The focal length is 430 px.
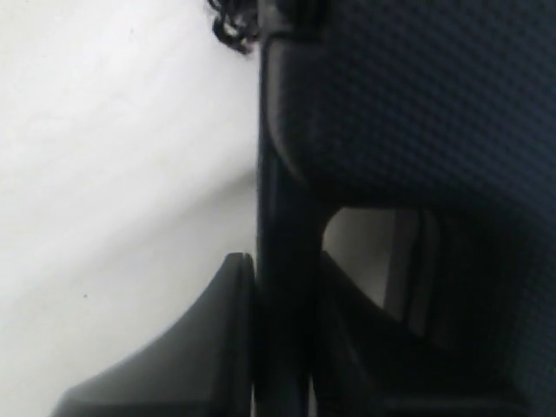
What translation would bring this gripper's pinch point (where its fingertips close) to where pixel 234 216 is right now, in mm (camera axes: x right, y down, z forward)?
(-19, -20, 60)

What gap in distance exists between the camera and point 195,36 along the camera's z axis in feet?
0.525

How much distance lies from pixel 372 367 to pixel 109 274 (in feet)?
0.540

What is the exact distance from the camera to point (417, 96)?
0.069 meters

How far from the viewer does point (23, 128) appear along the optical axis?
0.183 meters

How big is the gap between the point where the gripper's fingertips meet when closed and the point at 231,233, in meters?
0.067

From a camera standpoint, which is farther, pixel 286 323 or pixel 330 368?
pixel 286 323

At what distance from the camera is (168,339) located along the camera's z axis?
7.4 centimetres

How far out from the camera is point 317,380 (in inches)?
3.77

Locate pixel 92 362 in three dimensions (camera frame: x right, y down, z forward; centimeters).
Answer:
(-9.1, 8.6, 21.4)

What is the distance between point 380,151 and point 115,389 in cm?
5.3

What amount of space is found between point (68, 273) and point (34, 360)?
0.057 metres

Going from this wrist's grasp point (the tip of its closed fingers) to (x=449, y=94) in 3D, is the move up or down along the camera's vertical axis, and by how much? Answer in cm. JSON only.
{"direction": "up", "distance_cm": 4.7}

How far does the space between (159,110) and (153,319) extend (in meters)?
0.098

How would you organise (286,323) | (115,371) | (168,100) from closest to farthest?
(115,371), (286,323), (168,100)

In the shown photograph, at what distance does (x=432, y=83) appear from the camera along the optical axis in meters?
0.068

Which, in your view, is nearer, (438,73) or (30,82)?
(438,73)

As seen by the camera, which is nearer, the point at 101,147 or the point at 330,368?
the point at 330,368

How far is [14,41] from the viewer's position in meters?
0.172

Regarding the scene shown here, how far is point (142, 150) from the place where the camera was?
0.581ft

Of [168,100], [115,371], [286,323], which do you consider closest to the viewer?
[115,371]

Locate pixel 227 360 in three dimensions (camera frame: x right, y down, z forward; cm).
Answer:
(-0.8, 2.6, 6.6)

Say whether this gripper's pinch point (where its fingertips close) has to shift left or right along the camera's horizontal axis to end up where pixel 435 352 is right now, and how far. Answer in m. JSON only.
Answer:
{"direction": "right", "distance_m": 0.023}

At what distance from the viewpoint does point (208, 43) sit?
0.525 ft

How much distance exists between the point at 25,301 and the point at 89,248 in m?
0.048

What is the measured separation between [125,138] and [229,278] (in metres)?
0.102

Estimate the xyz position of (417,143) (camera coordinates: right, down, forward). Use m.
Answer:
(0.023, -0.008, 0.071)
